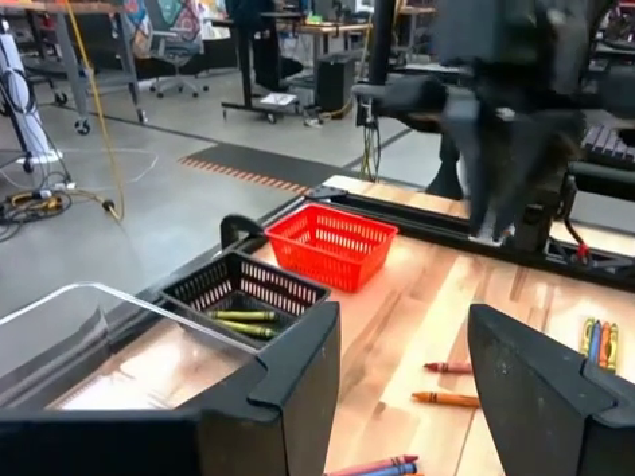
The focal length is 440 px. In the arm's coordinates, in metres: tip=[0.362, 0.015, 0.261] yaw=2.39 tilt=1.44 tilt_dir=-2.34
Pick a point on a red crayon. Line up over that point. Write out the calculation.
Red crayon: pixel (388, 463)
Where the gripper would land: below the picture
Offset right in the picture ≈ 0.028 m
Offset up in the picture ≈ 0.147 m
Picture right, in the arm's axes = (cos(yaw), sin(yaw)) = (cos(2.39), sin(2.39)) = (-0.731, 0.683)
Picture up, in the arm's axes = (-sin(yaw), cos(yaw)) = (-0.683, -0.731)
Move = offset right × picture right + offset up × picture up = 0.028 × (-0.731, 0.683) + 0.147 × (-0.683, -0.731) = (-0.121, -0.088) m
Goal = tip + move = (0.362, 0.015) + (-0.121, -0.088) = (0.241, -0.073) m
Length of the move = √((-0.121)² + (-0.088)²) = 0.150 m
Lined up before moving (within 0.02 m)? 0.150 ≥ 0.02, so no
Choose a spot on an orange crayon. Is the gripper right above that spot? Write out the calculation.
Orange crayon: pixel (445, 398)
Where the gripper would land: below the picture
Offset right in the picture ≈ 0.087 m
Offset up in the picture ≈ 0.216 m
Picture right, in the arm's axes = (cos(yaw), sin(yaw)) = (cos(2.39), sin(2.39)) = (-0.731, 0.683)
Picture up, in the arm's axes = (-sin(yaw), cos(yaw)) = (-0.683, -0.731)
Move = offset right × picture right + offset up × picture up = 0.087 × (-0.731, 0.683) + 0.216 × (-0.683, -0.731) = (-0.211, -0.098) m
Goal = tip + move = (0.362, 0.015) + (-0.211, -0.098) = (0.151, -0.083) m
Length of the move = √((-0.211)² + (-0.098)²) = 0.233 m
Lined up (within 0.02 m)? 0.233 ≥ 0.02, so no
